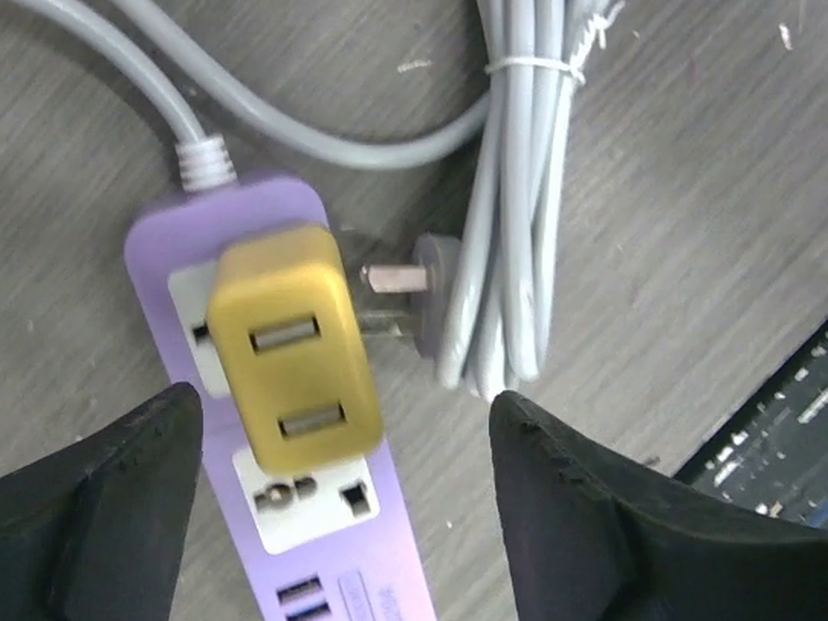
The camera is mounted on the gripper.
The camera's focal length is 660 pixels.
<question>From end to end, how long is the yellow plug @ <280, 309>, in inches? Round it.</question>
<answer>2 in</answer>
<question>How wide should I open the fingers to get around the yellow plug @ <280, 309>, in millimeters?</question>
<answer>25 mm</answer>
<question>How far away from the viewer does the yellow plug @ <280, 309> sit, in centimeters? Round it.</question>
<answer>12 cm</answer>
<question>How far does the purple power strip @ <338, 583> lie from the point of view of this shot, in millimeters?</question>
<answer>190 mm</answer>
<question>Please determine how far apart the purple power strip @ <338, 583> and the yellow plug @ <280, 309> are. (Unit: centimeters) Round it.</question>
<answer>11 cm</answer>
